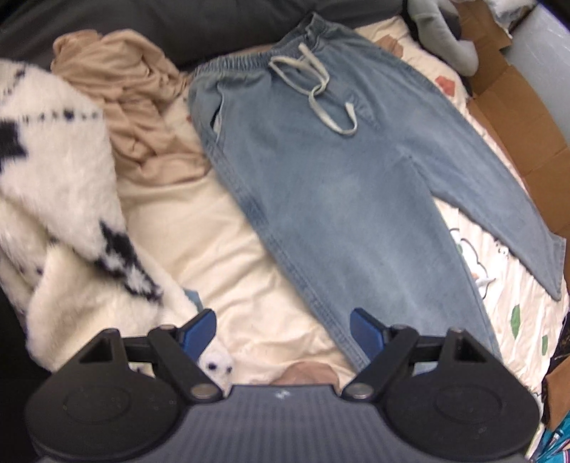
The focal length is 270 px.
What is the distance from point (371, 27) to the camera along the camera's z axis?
0.420 meters

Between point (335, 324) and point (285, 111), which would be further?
point (285, 111)

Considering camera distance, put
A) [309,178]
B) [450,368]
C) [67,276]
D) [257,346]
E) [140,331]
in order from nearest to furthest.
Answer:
[450,368] → [67,276] → [140,331] → [257,346] → [309,178]

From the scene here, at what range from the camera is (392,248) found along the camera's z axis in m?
0.323

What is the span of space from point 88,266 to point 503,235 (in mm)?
614

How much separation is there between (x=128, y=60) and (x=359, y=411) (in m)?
0.392

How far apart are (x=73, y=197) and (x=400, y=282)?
360 mm

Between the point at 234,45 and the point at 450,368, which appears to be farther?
the point at 234,45

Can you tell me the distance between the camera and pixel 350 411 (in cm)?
5.0

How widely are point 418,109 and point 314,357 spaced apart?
46.8 centimetres

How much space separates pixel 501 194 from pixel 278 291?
50.0 centimetres

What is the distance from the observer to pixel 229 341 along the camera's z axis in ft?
0.860

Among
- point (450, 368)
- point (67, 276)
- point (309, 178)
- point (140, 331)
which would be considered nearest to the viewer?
point (450, 368)

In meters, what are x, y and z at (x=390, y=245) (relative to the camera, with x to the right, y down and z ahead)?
(0.141, -0.002, 0.324)

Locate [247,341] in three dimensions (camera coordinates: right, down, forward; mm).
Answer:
(-37, 101, 267)

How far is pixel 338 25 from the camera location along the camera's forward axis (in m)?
0.381

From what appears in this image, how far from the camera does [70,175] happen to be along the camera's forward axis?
0.155 m

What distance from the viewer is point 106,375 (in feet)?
0.182

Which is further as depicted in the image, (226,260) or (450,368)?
(226,260)

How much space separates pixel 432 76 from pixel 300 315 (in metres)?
0.572

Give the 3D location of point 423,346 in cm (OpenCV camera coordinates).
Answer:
(5.3, 3.7, 8.4)

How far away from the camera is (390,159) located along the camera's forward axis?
363 millimetres

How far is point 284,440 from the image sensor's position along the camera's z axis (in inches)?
1.69
